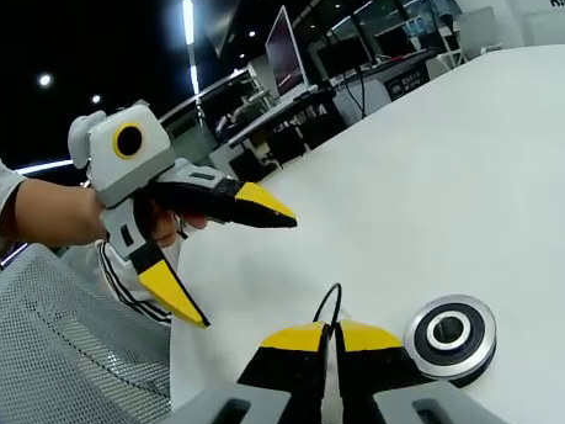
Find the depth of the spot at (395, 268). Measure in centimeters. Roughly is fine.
16 cm.
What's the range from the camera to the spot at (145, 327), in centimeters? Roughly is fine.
24 cm.
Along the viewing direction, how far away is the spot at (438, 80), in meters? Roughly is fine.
0.53 m.
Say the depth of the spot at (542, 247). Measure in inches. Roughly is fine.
4 in.
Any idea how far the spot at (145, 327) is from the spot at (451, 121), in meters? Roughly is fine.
0.46 m.
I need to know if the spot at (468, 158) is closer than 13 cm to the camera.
No.
